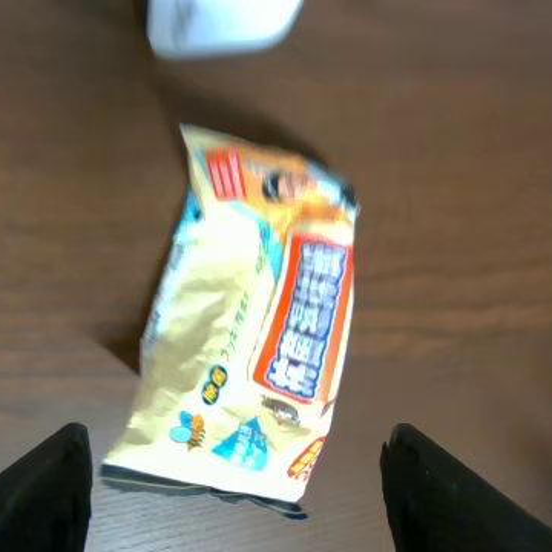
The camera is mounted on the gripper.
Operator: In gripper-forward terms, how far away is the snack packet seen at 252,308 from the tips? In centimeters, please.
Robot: approximately 15.3 cm
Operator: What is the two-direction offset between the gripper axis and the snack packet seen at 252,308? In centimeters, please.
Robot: right by 1.0 cm, down by 5.6 cm
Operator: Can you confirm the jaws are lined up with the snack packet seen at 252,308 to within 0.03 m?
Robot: no
